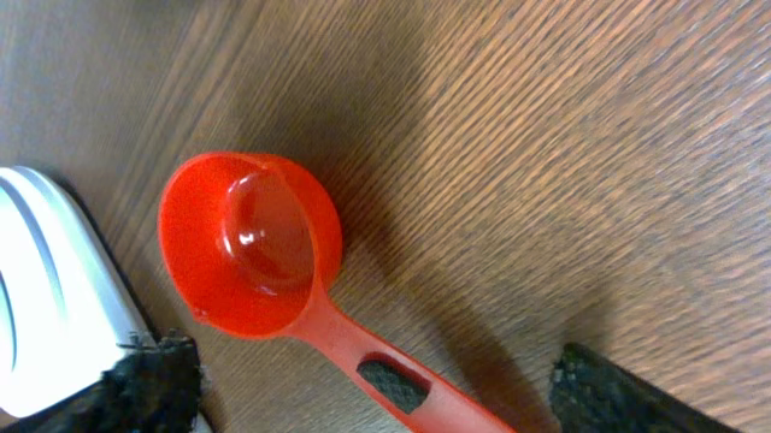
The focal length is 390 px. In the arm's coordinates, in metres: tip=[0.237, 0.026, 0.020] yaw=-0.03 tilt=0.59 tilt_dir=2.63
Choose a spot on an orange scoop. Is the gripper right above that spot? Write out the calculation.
Orange scoop: at (249, 235)
Where the gripper would land: (432, 315)
Gap right in the picture ≈ -0.066 m
Gap up in the picture ≈ 0.021 m
Picture right, in the arm's axes = (cos(yaw), sin(yaw)) = (cos(-0.03), sin(-0.03)) = (1.000, -0.030)
Picture up, in the arm's axes = (-sin(yaw), cos(yaw)) = (0.030, 1.000)
Move = gap right × picture right + gap up × picture up = -0.066 × (1.000, -0.030) + 0.021 × (0.030, 1.000) = (-0.065, 0.023) m
Goal = tip + move = (0.237, 0.026) + (-0.065, 0.023) = (0.172, 0.049) m
Length of the move = √((-0.065)² + 0.023²) = 0.069 m
Lined up (within 0.02 m)? 0.069 ≥ 0.02, so no
